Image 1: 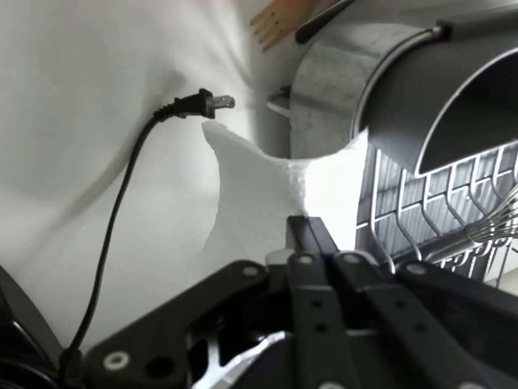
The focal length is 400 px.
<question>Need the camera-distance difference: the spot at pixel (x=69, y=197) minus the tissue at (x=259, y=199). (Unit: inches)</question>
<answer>3.4 inches</answer>
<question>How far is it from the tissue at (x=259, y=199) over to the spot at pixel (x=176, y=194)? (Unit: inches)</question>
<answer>5.6 inches</answer>
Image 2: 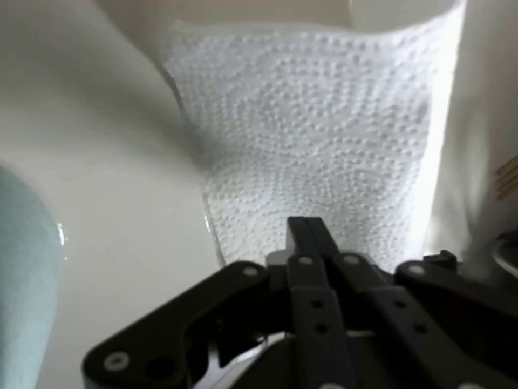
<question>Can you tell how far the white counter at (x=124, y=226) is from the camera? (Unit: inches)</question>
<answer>6.7 inches</answer>
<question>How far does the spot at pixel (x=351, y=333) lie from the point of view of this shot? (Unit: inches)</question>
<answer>3.8 inches</answer>
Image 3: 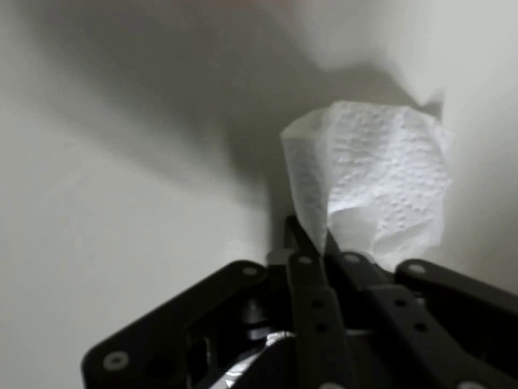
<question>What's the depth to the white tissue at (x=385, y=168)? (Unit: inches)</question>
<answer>6.1 inches</answer>
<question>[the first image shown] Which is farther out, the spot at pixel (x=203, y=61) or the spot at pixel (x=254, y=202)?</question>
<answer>The spot at pixel (x=203, y=61)</answer>
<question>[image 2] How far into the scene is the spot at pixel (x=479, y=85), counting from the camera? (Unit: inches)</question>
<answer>8.4 inches</answer>
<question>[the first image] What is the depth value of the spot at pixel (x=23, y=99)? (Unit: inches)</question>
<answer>9.4 inches</answer>
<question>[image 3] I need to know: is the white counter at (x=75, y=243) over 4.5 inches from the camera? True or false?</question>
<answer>True</answer>
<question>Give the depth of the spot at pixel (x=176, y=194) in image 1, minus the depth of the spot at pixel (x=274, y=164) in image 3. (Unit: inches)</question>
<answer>6.2 inches</answer>
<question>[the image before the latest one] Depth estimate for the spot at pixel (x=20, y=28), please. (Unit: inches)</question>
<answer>4.9 inches</answer>
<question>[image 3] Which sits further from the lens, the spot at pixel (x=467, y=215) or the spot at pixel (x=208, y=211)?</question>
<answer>The spot at pixel (x=467, y=215)</answer>
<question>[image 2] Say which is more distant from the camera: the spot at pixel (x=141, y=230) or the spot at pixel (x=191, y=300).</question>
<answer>The spot at pixel (x=141, y=230)</answer>
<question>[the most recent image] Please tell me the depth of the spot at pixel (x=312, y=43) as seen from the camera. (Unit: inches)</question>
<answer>5.7 inches</answer>
